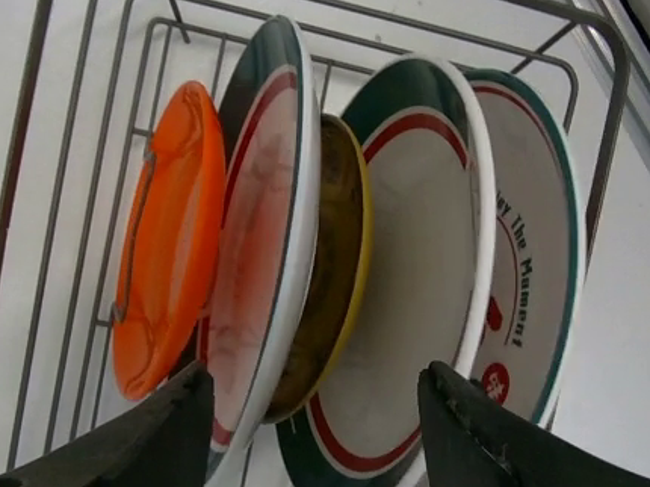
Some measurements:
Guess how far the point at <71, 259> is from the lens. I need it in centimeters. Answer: 34.9 centimeters.
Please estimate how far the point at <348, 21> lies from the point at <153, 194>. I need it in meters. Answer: 0.163 meters.
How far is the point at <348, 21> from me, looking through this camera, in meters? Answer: 0.367 meters.
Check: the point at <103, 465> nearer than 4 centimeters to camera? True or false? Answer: False.
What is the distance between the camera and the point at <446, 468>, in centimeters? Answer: 11.6 centimeters.
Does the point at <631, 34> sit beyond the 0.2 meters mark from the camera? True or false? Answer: True.
